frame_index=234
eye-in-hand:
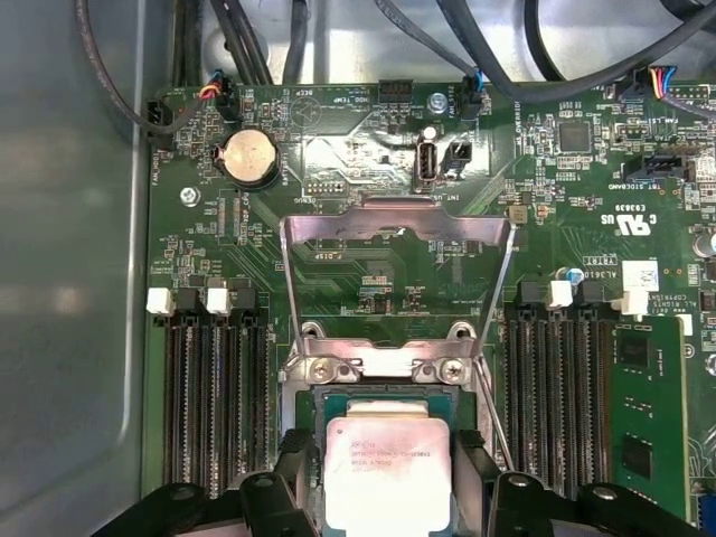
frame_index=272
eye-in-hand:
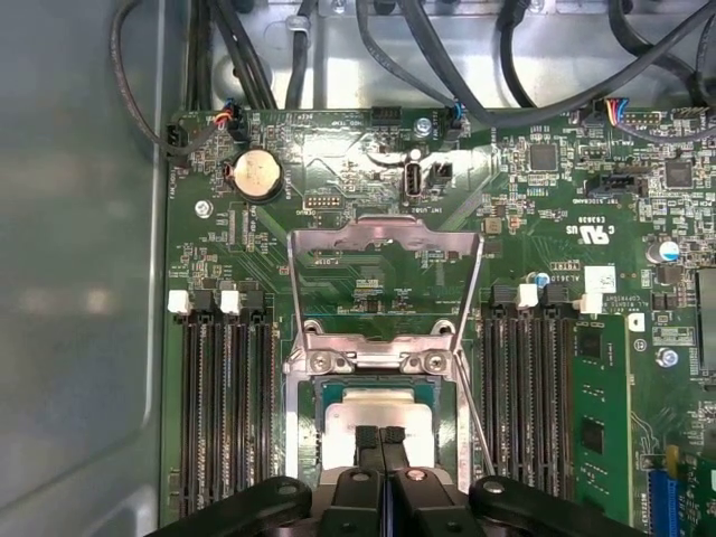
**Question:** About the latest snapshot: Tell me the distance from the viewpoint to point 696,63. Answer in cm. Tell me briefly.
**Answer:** 18.6 centimetres or so.

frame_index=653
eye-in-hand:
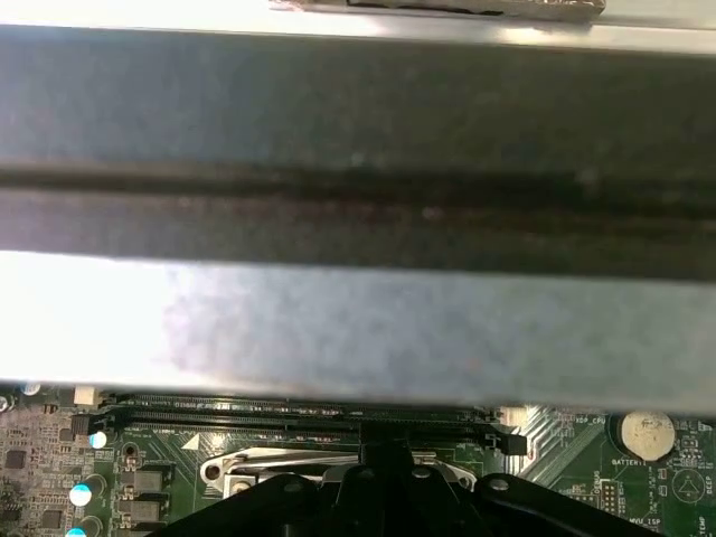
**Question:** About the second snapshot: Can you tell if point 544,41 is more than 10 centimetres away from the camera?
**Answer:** Yes

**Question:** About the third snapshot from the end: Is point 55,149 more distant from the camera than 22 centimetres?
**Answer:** No

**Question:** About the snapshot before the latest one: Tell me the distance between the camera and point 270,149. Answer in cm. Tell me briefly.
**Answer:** Estimated at 19.2 centimetres.

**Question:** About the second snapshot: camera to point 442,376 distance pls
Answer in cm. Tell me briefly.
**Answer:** 18.1 centimetres or so.

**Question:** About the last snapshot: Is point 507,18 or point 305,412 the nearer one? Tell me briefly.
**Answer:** Point 305,412, I think.

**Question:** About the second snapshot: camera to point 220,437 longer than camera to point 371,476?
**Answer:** Yes

